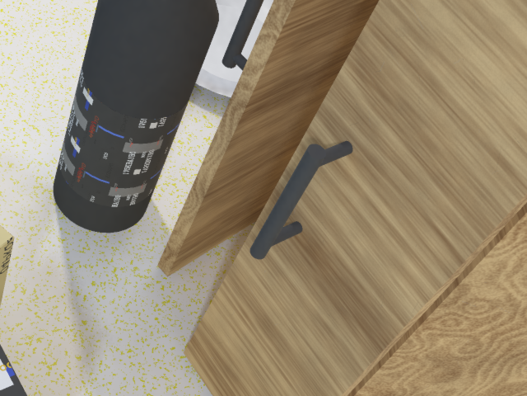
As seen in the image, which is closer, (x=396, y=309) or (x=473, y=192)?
(x=473, y=192)

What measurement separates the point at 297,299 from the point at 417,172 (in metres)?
0.156

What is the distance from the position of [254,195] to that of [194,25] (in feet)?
0.681

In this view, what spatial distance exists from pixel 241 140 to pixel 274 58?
0.090m

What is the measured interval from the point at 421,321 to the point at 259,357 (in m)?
0.164

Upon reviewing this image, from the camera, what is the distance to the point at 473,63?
16.38 inches

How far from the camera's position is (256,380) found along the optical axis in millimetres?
660

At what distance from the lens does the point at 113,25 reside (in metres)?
0.615

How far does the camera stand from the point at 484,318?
1.708 ft

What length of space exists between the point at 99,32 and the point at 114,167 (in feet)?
0.407

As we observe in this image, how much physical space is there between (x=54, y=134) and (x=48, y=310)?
19.0cm

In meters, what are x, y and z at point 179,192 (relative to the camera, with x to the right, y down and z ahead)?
(-0.080, -0.005, 0.842)

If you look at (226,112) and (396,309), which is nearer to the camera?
(396,309)

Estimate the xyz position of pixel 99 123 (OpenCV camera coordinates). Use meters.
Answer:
(-0.128, -0.058, 0.682)

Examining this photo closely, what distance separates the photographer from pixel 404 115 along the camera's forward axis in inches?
18.09

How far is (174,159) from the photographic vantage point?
0.864 m

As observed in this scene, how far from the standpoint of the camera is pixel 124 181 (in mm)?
729

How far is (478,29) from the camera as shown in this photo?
1.337 ft

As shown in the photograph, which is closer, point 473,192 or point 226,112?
point 473,192

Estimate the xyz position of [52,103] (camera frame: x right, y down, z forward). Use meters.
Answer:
(-0.206, -0.092, 0.856)

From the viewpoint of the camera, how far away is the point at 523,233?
1.478 ft

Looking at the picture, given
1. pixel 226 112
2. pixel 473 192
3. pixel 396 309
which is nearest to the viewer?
pixel 473 192

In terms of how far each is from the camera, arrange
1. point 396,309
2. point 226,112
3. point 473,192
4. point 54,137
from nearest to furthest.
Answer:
point 473,192 < point 396,309 < point 226,112 < point 54,137
